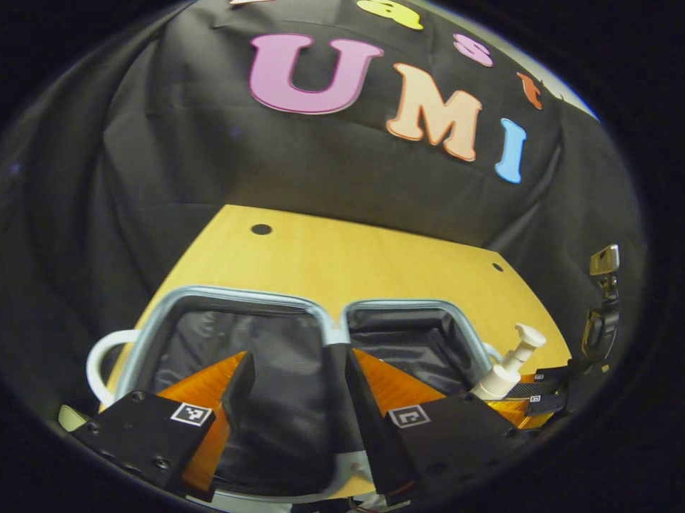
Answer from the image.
(1) The spot at (305, 313) — depth? (Unit: m) Reply in plain English.
Solution: The scene depth at the spot at (305, 313) is 0.293 meters.
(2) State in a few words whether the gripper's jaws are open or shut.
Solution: Open
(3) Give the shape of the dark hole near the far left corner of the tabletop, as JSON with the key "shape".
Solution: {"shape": "round"}
(4) Is the wooden table at (362, 256) in front of the point at (451, 224), as seen from the camera? (yes/no)
Solution: Yes.
(5) dist the wooden table at (362, 256) to the spot at (305, 313)? (Unit: m) Reply in plain English.
Solution: The wooden table at (362, 256) and the spot at (305, 313) sit about 0.302 meters from each other.
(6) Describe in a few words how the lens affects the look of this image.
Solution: Fisheye distortion with dark edges
